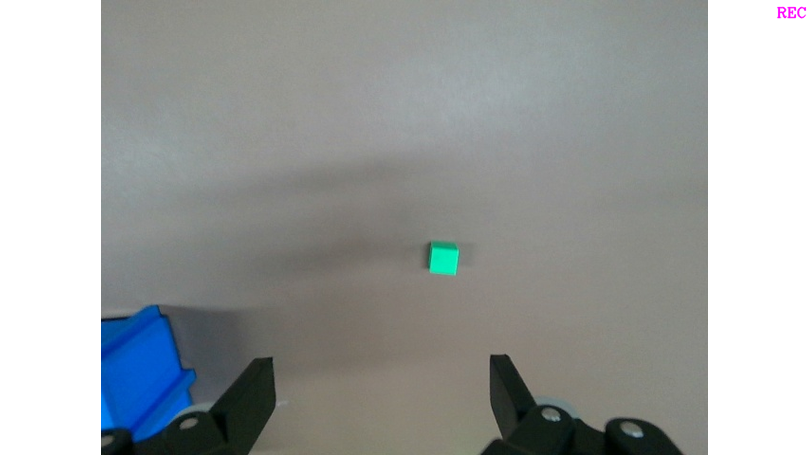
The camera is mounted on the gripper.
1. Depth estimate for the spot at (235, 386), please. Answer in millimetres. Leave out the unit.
124
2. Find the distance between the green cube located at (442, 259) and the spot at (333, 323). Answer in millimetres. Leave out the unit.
198
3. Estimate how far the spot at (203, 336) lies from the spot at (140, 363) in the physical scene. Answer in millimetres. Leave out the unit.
91
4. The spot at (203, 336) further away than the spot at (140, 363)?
yes
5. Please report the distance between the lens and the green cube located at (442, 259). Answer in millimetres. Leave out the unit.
499
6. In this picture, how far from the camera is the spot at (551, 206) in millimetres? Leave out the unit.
496
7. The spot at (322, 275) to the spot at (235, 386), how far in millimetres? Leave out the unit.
415
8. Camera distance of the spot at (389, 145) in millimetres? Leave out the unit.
479
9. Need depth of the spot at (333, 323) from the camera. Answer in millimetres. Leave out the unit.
556
